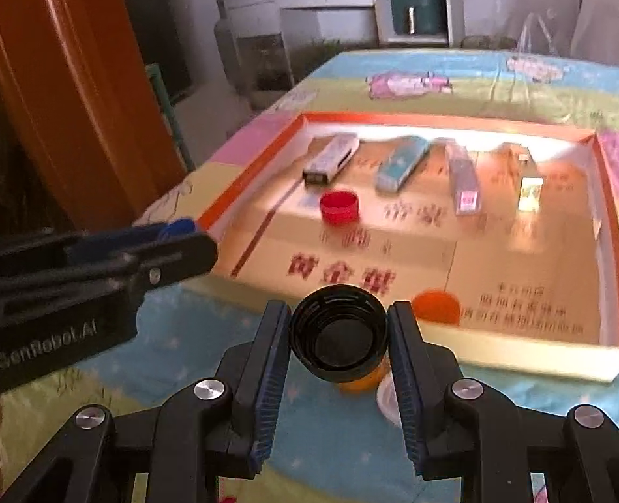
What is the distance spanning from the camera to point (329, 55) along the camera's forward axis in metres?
1.963

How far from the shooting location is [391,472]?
0.174 m

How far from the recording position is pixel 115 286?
11.2 cm

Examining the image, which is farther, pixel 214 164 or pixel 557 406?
pixel 214 164

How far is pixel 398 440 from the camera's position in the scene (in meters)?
0.185

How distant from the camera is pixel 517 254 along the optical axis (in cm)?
24.7

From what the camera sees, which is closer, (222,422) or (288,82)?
(222,422)

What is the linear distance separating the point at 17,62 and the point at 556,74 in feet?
2.113

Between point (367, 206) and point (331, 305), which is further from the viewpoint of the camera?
point (367, 206)

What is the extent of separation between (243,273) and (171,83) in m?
2.797

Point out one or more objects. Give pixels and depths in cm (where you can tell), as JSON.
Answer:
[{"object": "white cap", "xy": [389, 398]}, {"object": "tray", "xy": [545, 359], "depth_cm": 17.4}, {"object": "black cap", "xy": [339, 341], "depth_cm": 12.0}, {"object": "red cap", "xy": [339, 207], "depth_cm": 31.5}, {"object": "orange cap", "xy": [436, 306], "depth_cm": 22.4}]

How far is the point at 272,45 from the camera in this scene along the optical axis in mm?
1918

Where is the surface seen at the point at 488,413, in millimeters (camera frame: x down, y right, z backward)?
(31, 33, -66)

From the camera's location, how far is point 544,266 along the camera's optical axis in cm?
23.5

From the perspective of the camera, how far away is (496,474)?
5.2cm

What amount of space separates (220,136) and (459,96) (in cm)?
176.5

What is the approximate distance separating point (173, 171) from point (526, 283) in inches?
14.25

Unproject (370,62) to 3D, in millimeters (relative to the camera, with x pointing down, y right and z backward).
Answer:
(-305, 97, -598)
